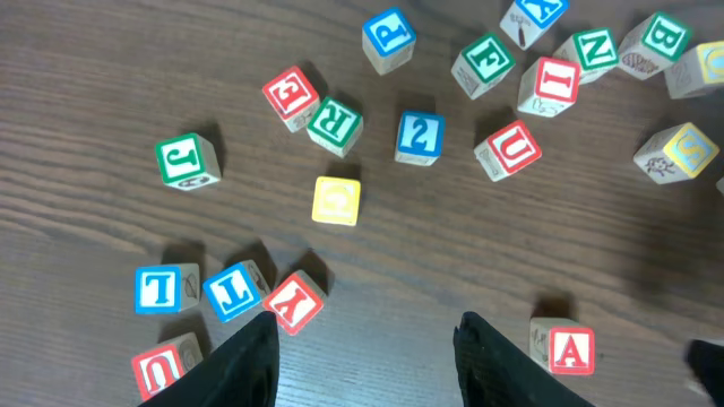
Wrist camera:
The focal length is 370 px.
- What's the offset between my fingertips and the blue-lettered block near (x=421, y=131), per axis of my own frame?
- To get to the blue-lettered block near (x=421, y=131): 1.6 inches to the right, 0.2 inches up and 7.1 inches forward.
- Relative to my fingertips, how far to the side is the blue-framed cube near (x=166, y=283)?
- Something like 5.1 inches to the left.
- gripper pushed 3 inches where it points... still short of the blue-framed cube near (x=166, y=283)? (Y/N)
- Y
- How far am I from the yellow cube near (x=335, y=208), measured at the fingertips?
- 6.2 inches from the fingertips.
